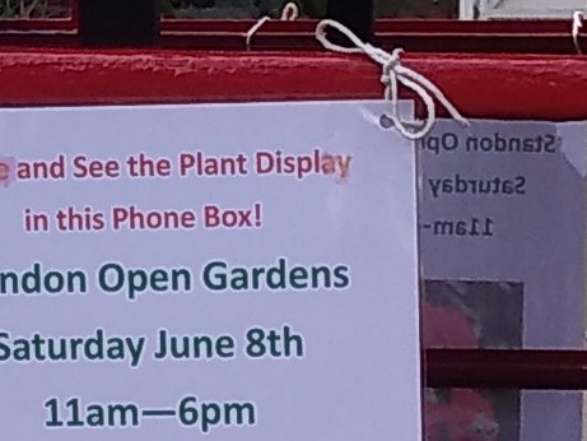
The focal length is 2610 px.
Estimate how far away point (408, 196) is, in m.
1.057
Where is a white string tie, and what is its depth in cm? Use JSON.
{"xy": [394, 80], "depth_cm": 106.6}
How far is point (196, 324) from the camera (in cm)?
106.4
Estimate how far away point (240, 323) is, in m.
1.062
